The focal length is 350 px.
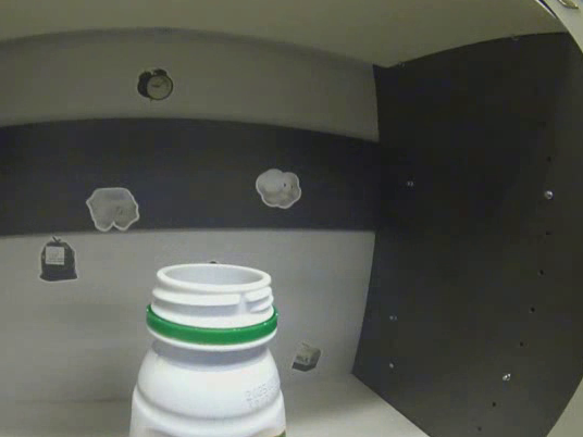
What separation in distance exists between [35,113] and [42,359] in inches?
11.07

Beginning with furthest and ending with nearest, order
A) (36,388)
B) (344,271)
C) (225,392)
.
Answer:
(344,271) > (36,388) > (225,392)

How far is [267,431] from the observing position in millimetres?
78

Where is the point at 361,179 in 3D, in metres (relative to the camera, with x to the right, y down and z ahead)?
(0.084, -0.053, 0.406)

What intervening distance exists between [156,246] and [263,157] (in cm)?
14.9

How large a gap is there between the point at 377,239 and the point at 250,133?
0.20 metres

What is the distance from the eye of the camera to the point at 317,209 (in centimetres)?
38.4

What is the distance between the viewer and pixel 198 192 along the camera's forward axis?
1.072 feet

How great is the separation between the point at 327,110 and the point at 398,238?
180 millimetres

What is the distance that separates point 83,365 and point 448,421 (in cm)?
37.9

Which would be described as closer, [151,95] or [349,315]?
[151,95]

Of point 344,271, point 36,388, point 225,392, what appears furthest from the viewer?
point 344,271

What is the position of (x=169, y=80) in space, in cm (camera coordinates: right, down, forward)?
(-11.0, -16.2, 31.1)

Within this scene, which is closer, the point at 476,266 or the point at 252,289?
the point at 252,289

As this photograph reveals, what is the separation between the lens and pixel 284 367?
0.39 m

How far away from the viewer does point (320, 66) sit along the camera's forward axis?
0.38 metres

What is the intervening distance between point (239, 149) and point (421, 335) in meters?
0.28

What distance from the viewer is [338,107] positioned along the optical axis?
39.3cm

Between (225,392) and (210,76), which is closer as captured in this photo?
(225,392)

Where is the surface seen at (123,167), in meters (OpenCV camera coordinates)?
(-0.150, -0.059, 0.293)

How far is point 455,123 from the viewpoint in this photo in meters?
0.30

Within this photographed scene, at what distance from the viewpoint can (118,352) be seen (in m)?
0.29

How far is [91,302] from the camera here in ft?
0.92
